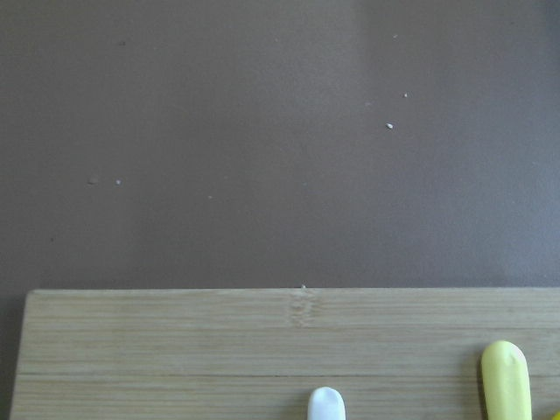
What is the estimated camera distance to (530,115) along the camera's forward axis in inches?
9.82

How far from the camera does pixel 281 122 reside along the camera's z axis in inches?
9.85

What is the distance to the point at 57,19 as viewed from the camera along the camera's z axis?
270mm

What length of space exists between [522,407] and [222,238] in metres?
0.17

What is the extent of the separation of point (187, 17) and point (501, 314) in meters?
0.26

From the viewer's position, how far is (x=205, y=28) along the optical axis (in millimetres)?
267

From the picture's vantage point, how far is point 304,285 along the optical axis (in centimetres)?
22.5

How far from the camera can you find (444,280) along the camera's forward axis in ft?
0.74

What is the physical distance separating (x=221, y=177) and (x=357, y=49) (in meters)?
0.12

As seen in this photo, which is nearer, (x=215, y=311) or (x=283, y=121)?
(x=215, y=311)

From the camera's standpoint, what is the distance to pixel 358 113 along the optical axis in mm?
251

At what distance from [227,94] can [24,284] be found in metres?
0.16

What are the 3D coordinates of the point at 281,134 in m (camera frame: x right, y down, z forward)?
(0.000, -0.046, 0.248)

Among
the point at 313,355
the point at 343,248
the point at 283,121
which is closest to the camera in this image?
the point at 313,355

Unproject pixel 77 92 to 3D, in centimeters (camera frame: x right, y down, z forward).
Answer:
(-12.9, -7.4, 25.7)

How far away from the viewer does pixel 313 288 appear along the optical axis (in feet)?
0.69

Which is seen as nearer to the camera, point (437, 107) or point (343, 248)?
point (343, 248)

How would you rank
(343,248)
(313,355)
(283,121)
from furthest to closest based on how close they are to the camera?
(283,121) > (343,248) > (313,355)

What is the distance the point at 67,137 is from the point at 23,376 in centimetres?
13.6

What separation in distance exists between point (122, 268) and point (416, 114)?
198 millimetres

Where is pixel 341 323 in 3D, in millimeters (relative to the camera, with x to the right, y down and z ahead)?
(30, 58, 203)

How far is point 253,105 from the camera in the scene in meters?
0.25

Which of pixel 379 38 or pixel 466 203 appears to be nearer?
pixel 466 203
